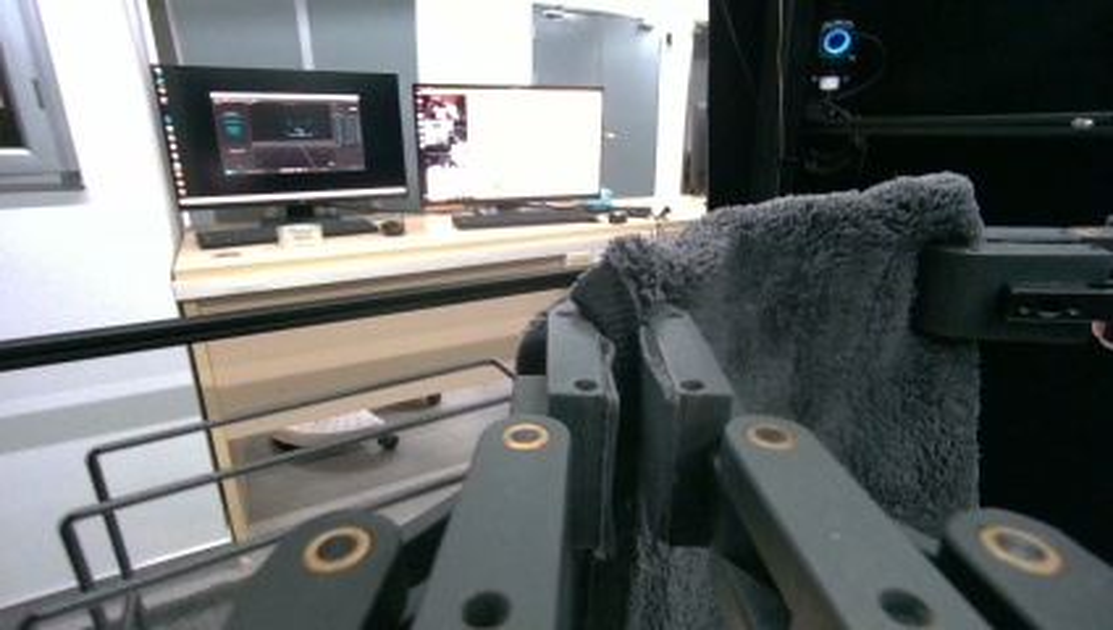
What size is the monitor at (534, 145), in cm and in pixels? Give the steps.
True span ≈ 59.8 cm
Edges: (418, 145), (599, 145)
Span in pixels = 599 - 418 = 181 px
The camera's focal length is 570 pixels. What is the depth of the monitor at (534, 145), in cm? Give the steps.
Distance from the camera = focal length * true span / span in pixels = 570 * 59.8 / 181 = 188.3 cm
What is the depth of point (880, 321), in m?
0.153
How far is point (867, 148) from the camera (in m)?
1.425
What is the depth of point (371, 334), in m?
1.442
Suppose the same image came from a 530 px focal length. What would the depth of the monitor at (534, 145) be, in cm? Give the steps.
Distance from the camera = focal length * true span / span in pixels = 530 * 59.8 / 181 = 175.1 cm
